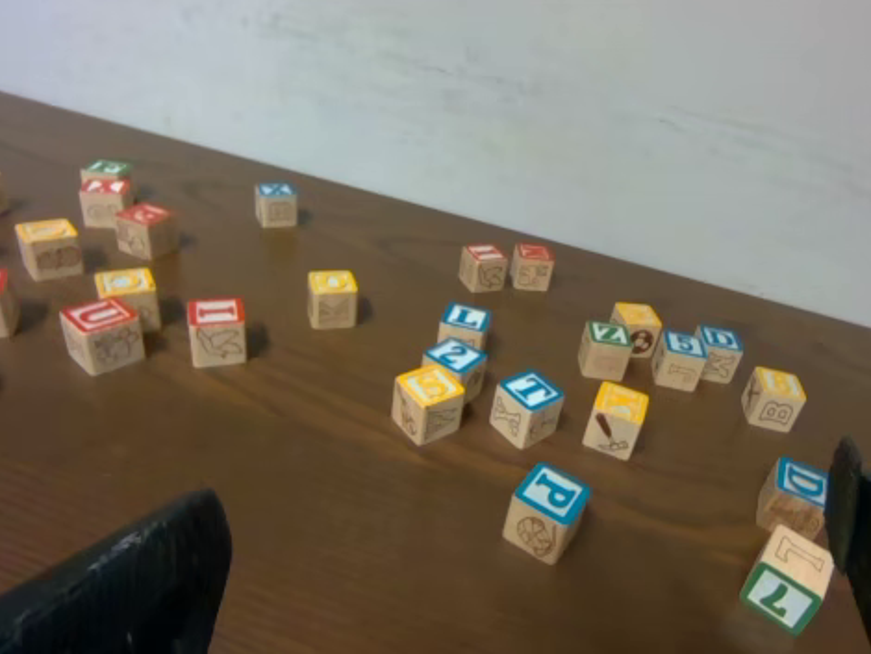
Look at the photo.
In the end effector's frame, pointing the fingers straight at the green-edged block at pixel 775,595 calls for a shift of 12 cm right and 17 cm down.
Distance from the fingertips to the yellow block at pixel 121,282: 37 cm.
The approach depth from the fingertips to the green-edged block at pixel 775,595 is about 13 cm.
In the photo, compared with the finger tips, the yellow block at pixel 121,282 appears higher.
